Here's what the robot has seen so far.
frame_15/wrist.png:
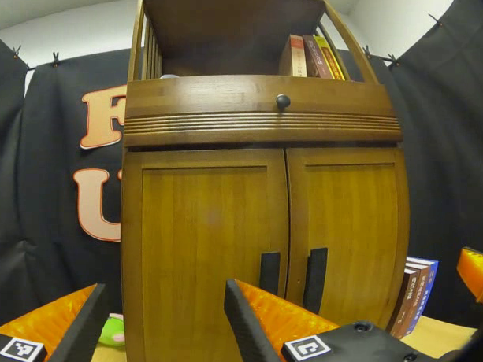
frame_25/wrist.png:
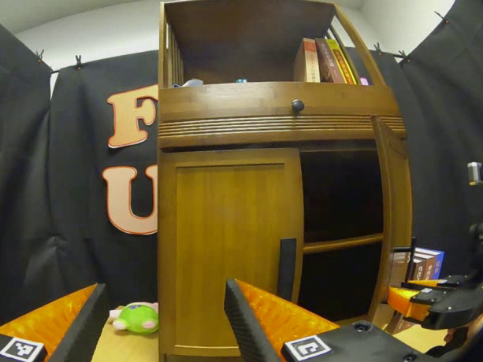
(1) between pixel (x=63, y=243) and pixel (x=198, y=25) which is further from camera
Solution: pixel (x=63, y=243)
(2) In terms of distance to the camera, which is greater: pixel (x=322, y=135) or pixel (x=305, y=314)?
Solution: pixel (x=322, y=135)
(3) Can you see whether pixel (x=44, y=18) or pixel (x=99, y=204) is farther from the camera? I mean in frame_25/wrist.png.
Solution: pixel (x=44, y=18)
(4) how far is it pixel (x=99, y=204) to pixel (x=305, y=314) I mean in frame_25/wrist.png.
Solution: 1.063 meters
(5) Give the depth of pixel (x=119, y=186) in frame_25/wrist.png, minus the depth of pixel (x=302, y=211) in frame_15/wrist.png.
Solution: 0.525 meters
